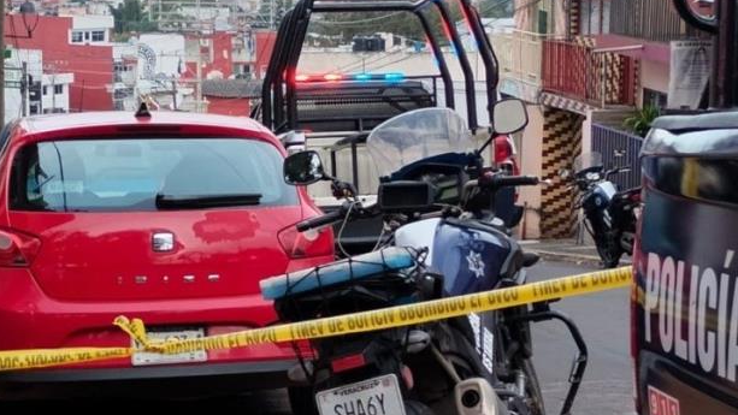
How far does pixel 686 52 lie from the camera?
1000 inches

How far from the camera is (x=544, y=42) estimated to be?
1515 inches

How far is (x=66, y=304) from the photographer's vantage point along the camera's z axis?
7.39 metres

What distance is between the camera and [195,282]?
7506 mm

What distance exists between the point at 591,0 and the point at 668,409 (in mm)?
35156

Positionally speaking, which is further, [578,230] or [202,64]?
[202,64]

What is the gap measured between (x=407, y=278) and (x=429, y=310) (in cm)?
12

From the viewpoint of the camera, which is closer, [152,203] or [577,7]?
[152,203]

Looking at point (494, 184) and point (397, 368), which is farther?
point (494, 184)

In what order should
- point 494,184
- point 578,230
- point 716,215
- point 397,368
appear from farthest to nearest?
point 578,230, point 494,184, point 397,368, point 716,215

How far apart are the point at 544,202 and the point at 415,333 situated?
32.0 meters

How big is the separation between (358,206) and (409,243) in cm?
36

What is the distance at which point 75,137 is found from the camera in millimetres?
7871

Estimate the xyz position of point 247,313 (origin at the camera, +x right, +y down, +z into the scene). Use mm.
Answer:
(-543, 473, 7507)

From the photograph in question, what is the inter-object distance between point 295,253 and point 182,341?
74 centimetres

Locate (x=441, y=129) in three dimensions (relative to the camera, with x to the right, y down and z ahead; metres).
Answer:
(0.29, -0.31, 6.66)

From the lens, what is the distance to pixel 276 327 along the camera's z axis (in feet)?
17.5

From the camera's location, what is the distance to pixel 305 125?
15.7m

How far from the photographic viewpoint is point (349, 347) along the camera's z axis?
16.4 ft

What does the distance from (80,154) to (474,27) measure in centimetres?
638

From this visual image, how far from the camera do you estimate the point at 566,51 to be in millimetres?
37047

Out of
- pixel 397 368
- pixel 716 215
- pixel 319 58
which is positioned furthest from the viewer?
pixel 319 58

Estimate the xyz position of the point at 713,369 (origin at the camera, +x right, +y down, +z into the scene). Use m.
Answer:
(0.67, 0.31, 3.21)
